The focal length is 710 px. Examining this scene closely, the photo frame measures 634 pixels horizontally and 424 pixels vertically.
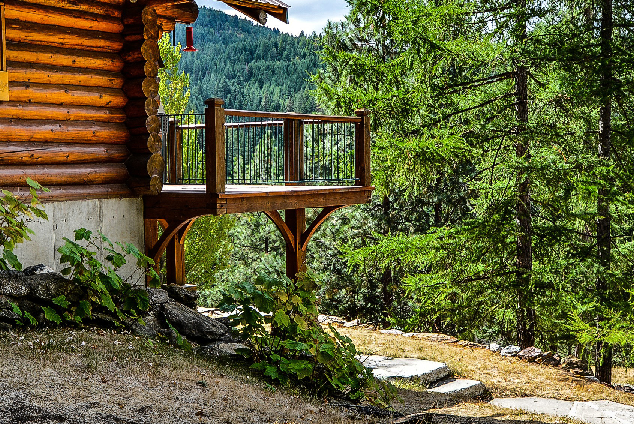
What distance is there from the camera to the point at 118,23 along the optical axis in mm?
9841

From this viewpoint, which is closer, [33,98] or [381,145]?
[33,98]

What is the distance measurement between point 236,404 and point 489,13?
9.98 metres

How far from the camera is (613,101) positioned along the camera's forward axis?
14.2m

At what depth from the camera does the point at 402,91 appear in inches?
533

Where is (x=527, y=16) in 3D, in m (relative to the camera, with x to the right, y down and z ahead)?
(3.89, -3.62, 13.15)

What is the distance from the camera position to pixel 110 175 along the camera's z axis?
9.76m

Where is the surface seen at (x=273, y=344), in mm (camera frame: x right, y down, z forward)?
(-516, 1545, 8403)

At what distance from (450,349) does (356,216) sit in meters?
11.1

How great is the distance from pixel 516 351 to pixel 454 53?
5.72 meters

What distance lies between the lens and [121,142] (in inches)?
392

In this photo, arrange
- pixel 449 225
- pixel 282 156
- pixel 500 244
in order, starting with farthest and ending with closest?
pixel 449 225 → pixel 500 244 → pixel 282 156

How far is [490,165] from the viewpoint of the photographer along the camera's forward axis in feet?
46.8

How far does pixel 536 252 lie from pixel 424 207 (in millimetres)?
10469

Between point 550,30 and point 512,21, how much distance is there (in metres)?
0.85

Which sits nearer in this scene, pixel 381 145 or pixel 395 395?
pixel 395 395

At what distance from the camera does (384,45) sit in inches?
944

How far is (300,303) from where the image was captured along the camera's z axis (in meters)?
8.45

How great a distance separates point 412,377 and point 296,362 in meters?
3.23

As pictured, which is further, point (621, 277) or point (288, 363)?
point (621, 277)

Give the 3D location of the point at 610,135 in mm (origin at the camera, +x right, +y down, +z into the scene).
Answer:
(5438, -1426, 13293)

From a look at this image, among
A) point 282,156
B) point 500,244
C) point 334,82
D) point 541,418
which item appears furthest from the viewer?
point 334,82

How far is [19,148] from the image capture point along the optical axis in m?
8.78
